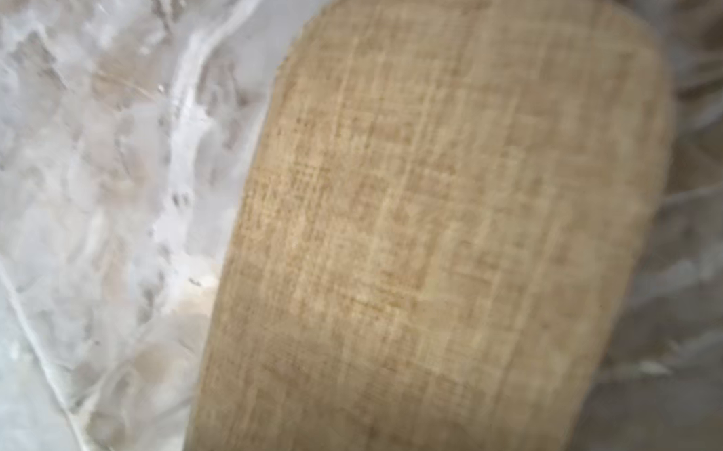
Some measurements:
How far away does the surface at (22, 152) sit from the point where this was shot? 12 cm
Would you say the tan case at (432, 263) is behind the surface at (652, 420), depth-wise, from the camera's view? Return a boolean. false
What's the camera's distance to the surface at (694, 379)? 9 cm
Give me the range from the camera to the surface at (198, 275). 11 cm
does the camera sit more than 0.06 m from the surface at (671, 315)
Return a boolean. true
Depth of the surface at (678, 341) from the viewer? 9 cm
